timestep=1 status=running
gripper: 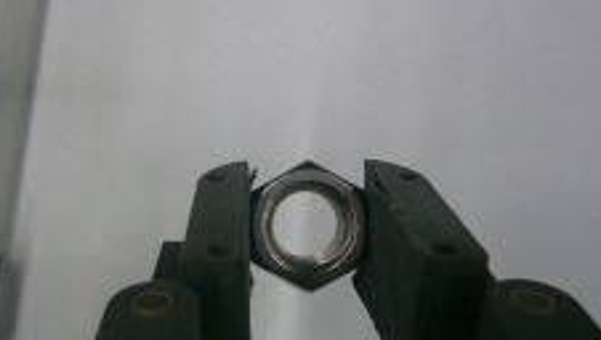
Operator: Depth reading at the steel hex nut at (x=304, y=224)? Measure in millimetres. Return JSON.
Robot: {"answer_mm": 150}
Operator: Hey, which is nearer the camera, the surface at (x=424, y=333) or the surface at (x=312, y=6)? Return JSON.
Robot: {"answer": "surface at (x=424, y=333)"}
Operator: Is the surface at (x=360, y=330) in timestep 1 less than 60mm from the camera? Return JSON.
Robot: {"answer": false}
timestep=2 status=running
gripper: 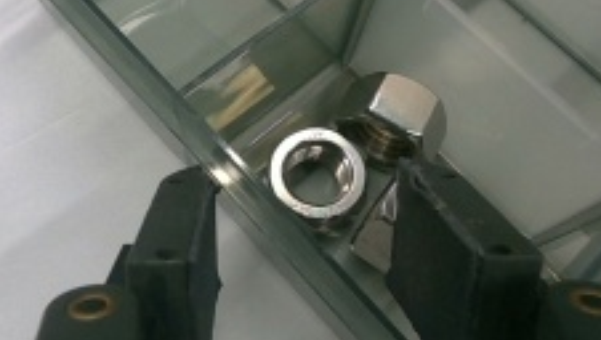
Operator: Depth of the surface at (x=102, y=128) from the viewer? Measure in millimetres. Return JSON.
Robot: {"answer_mm": 133}
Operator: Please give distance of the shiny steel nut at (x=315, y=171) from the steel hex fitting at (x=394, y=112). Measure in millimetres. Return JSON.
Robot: {"answer_mm": 25}
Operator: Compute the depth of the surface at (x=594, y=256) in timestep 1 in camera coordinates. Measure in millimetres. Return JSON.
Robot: {"answer_mm": 149}
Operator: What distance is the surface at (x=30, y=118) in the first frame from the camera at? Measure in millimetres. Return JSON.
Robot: {"answer_mm": 154}
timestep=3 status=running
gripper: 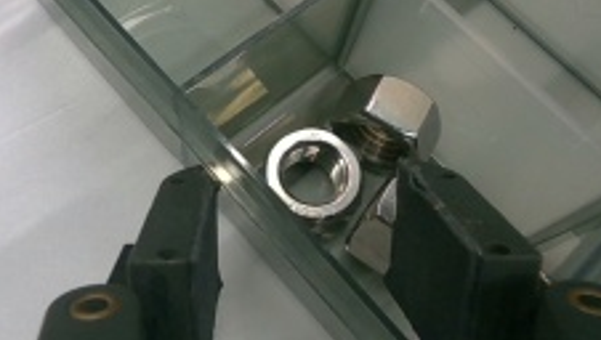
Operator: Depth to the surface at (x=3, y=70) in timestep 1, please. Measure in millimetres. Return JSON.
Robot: {"answer_mm": 155}
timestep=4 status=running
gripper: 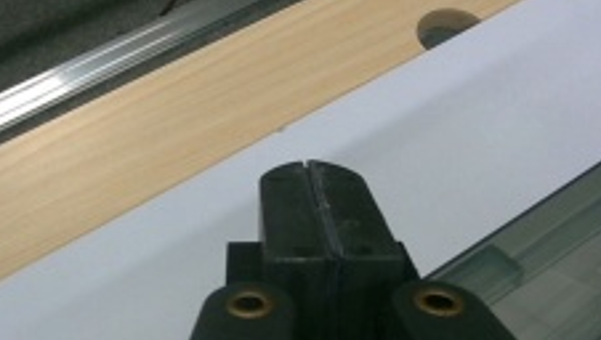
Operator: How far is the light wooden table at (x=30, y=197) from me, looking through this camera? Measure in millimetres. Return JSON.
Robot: {"answer_mm": 318}
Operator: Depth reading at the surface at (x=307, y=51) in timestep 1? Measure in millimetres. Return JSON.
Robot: {"answer_mm": 155}
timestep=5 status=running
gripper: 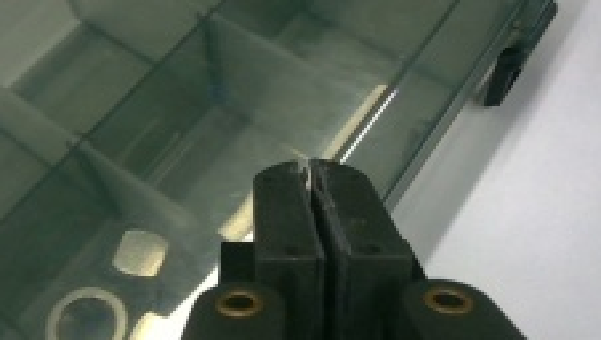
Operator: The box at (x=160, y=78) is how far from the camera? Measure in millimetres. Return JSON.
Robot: {"answer_mm": 145}
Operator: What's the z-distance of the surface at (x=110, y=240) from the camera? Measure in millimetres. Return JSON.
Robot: {"answer_mm": 160}
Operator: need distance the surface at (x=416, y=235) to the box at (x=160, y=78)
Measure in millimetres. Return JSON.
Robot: {"answer_mm": 83}
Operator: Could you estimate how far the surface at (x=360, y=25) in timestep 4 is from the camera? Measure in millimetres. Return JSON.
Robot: {"answer_mm": 402}
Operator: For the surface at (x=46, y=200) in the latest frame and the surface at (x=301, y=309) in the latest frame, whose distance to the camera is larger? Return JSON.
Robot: {"answer": "surface at (x=46, y=200) in the latest frame"}
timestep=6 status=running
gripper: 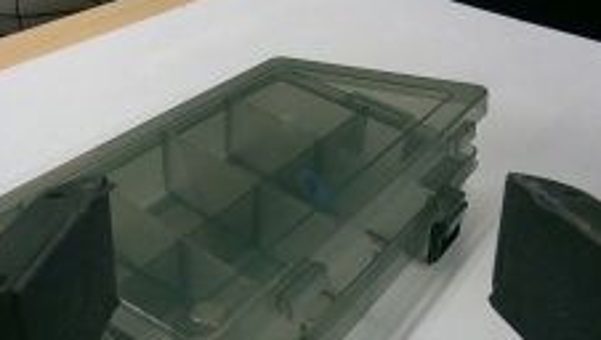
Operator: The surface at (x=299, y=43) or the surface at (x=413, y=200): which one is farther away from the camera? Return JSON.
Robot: {"answer": "surface at (x=299, y=43)"}
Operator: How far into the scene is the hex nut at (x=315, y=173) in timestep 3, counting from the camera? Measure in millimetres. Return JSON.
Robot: {"answer_mm": 125}
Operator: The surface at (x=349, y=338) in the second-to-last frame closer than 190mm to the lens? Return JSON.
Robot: {"answer": true}
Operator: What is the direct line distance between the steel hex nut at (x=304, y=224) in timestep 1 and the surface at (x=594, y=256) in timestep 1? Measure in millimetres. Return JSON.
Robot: {"answer_mm": 73}
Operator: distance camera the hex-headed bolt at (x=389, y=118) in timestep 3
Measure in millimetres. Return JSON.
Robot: {"answer_mm": 110}
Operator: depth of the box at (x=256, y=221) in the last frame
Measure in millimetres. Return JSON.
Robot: {"answer_mm": 268}
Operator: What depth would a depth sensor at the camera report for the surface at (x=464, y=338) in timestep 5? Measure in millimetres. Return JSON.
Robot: {"answer_mm": 63}
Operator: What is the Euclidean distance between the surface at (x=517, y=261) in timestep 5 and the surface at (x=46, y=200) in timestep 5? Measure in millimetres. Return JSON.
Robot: {"answer_mm": 125}
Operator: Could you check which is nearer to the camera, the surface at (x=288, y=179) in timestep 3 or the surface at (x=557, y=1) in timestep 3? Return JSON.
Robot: {"answer": "surface at (x=288, y=179) in timestep 3"}
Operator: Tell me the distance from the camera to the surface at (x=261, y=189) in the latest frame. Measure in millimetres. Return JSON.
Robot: {"answer_mm": 258}
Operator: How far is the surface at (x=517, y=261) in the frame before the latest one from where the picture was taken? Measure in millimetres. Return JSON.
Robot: {"answer_mm": 163}
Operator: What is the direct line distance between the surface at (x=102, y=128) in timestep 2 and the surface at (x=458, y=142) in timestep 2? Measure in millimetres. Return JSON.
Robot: {"answer_mm": 80}
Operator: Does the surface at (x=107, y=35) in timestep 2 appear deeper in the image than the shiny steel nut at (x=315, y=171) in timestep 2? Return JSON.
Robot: {"answer": false}
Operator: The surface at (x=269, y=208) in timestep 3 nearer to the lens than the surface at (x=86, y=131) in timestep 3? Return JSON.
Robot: {"answer": true}
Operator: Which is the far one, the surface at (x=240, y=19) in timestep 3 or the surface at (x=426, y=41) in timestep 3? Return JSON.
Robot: {"answer": "surface at (x=240, y=19) in timestep 3"}
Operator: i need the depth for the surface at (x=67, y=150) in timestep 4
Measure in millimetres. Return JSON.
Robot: {"answer_mm": 338}
